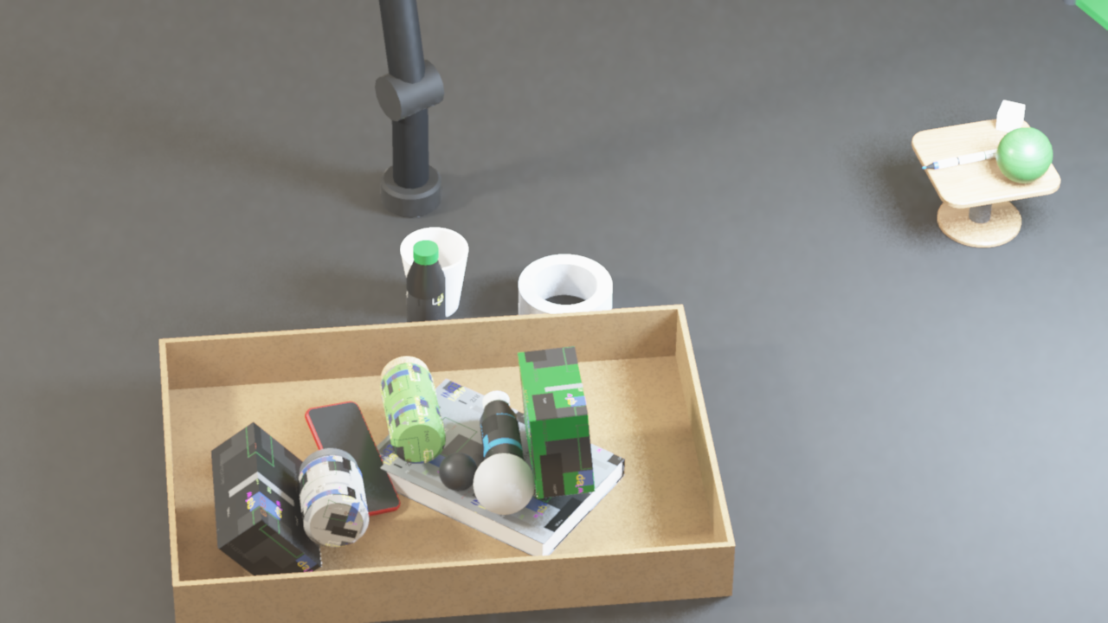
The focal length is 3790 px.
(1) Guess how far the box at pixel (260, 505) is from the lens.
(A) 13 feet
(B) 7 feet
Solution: (A)
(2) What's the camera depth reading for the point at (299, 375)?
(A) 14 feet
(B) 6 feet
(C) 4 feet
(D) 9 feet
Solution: (A)
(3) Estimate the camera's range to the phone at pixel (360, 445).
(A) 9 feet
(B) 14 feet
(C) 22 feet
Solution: (B)
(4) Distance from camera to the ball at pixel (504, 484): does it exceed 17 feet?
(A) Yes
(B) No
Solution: (B)
